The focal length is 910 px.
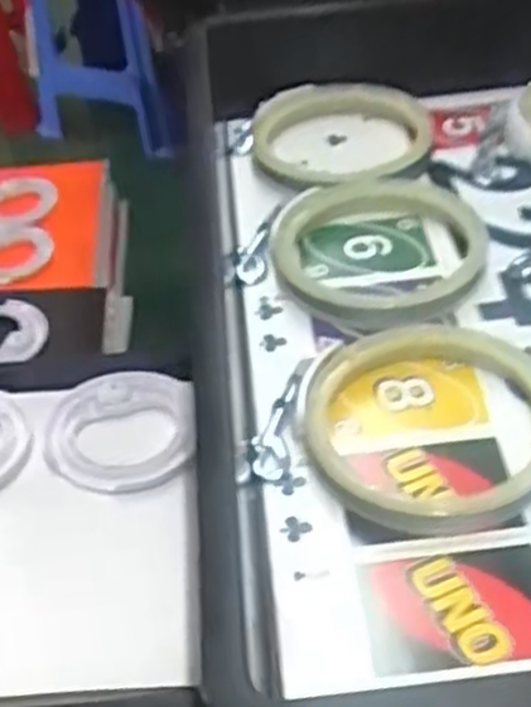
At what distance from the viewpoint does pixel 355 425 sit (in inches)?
18.23

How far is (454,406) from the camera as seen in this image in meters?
0.462

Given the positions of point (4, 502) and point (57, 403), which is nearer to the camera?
point (4, 502)

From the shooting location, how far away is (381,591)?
38.5 cm

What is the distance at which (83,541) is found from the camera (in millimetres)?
783

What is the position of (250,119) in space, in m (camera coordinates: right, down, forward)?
(-0.010, -0.168, 0.686)

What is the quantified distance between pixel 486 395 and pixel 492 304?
7.6 centimetres

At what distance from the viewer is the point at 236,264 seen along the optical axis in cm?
56.2

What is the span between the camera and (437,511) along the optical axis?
0.406m

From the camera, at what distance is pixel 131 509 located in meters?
0.752

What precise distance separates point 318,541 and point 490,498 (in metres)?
0.080

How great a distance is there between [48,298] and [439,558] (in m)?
0.968

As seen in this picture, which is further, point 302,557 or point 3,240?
point 3,240

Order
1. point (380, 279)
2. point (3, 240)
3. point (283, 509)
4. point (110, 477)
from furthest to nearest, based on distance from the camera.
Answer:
1. point (3, 240)
2. point (110, 477)
3. point (380, 279)
4. point (283, 509)

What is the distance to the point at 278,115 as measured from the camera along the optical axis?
68.2cm

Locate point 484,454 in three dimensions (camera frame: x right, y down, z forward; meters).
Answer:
(0.107, 0.049, 0.437)

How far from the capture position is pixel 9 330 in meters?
1.220

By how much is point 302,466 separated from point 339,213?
214 mm

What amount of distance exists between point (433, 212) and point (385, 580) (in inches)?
11.10

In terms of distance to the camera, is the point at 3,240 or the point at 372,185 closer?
the point at 372,185

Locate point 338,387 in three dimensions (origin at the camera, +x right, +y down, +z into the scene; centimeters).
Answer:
(3.8, 1.8, 47.3)

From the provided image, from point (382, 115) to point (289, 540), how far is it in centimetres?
39.2

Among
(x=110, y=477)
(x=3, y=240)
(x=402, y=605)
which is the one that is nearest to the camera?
(x=402, y=605)
